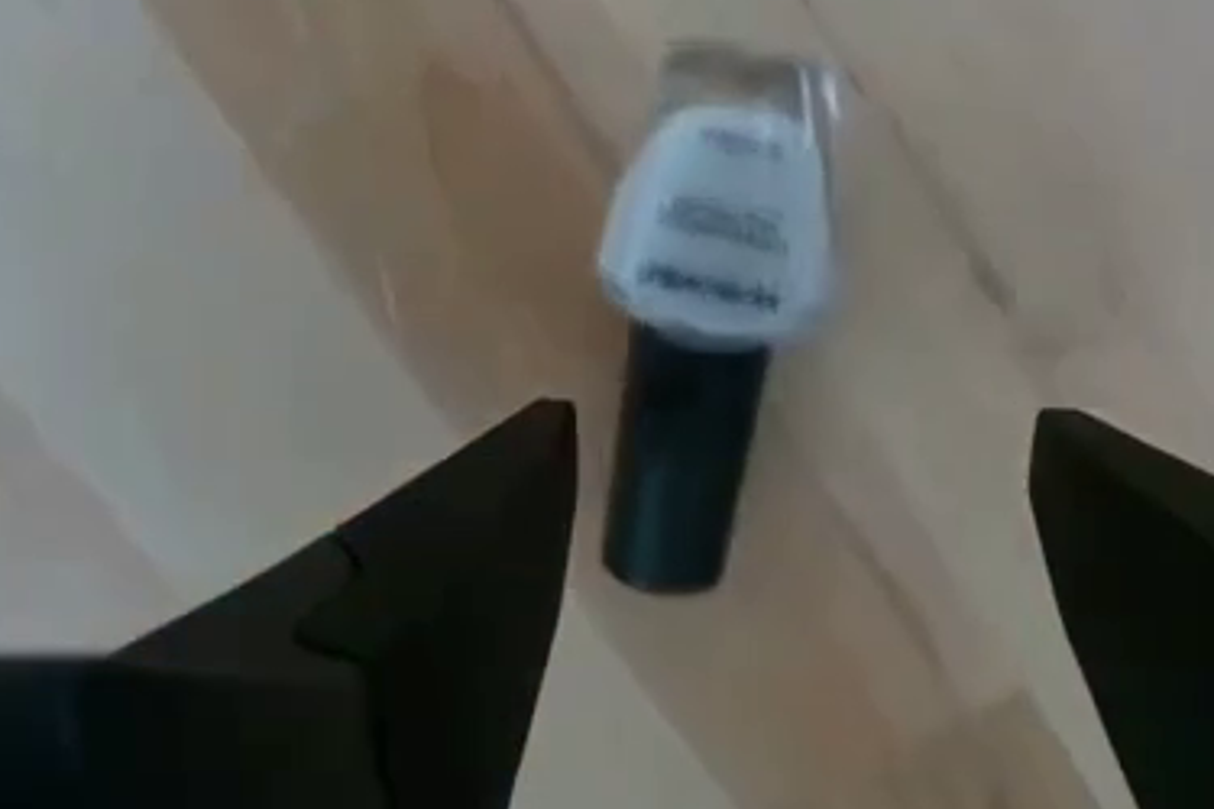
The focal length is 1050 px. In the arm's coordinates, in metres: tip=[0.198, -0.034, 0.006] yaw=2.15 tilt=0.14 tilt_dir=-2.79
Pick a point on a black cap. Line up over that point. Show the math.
Black cap: pixel (694, 389)
Spot straight below the gripper: (779, 369)
Offset right in the picture ≈ -0.011 m
Offset up in the picture ≈ 0.003 m
Picture right, in the arm's axes = (cos(yaw), sin(yaw)) = (cos(2.15), sin(2.15)) = (-0.547, 0.837)
Picture up, in the arm's axes = (-sin(yaw), cos(yaw)) = (-0.837, -0.547)
Move = offset right × picture right + offset up × picture up = -0.011 × (-0.547, 0.837) + 0.003 × (-0.837, -0.547) = (0.004, -0.011) m
Target = tip + move = (0.198, -0.034) + (0.004, -0.011) = (0.202, -0.045) m
Length of the move = √(0.004² + (-0.011)²) = 0.012 m
Lined up to begin with (within 0.02 m)? 0.012 < 0.02, so yes
